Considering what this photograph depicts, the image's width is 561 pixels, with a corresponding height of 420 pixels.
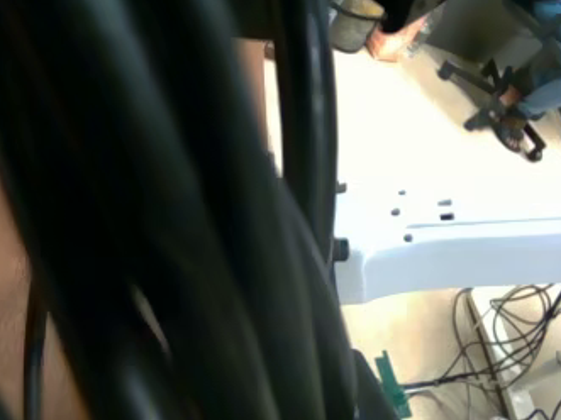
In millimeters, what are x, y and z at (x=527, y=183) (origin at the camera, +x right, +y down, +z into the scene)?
(146, -16, 315)

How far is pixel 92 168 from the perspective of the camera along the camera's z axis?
0.214 feet

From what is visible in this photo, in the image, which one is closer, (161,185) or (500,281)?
(161,185)

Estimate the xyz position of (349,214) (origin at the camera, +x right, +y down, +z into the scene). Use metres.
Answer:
(0.041, 0.002, 0.320)

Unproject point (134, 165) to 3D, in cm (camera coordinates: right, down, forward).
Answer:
(-1.7, -0.5, 6.4)

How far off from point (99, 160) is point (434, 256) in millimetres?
270

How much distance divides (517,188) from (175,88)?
291 millimetres

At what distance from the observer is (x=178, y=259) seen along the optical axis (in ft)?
0.220

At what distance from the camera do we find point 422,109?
8.448ft

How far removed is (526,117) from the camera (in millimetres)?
2670

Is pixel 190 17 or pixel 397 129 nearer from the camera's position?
pixel 190 17

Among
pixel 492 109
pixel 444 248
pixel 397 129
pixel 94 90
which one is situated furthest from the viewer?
pixel 492 109

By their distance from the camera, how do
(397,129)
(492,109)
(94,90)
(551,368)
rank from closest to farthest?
(94,90), (551,368), (397,129), (492,109)

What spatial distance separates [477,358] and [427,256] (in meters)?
1.578

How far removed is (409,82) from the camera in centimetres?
266.0

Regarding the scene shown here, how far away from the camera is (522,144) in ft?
9.041

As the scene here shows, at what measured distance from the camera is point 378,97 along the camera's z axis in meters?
2.484

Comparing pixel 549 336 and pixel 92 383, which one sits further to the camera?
pixel 549 336

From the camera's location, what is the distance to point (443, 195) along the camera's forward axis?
0.320 metres

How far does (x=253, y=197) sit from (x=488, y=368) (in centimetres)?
181.5

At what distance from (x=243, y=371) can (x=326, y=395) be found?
1.4 cm

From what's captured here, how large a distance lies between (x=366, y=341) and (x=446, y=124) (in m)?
1.359

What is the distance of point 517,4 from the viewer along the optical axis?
2.396 metres
